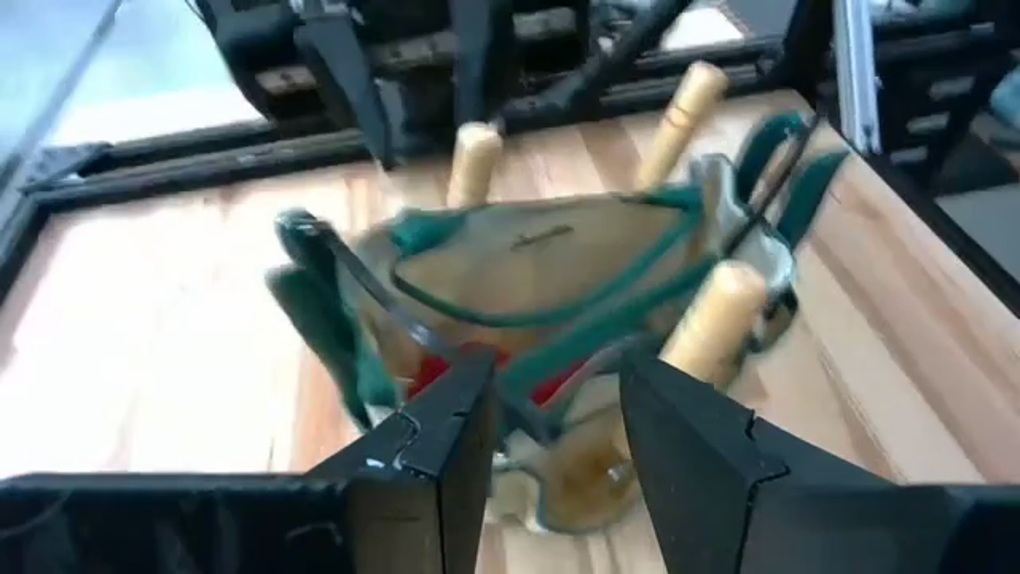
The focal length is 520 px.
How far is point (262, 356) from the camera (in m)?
0.368
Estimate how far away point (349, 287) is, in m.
0.190
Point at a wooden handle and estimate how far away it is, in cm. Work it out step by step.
Location: (480, 142)
Opposite edges: (468, 206), (482, 123)
Apparent size = √((482 − 468)² + (206 − 123)²) = 84 px
Actual size ≈ 3.6 cm
Distance from the camera = focal length × actual size / apparent size = 520 × 3.6 / 84 = 22.3 cm
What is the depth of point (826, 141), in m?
0.463
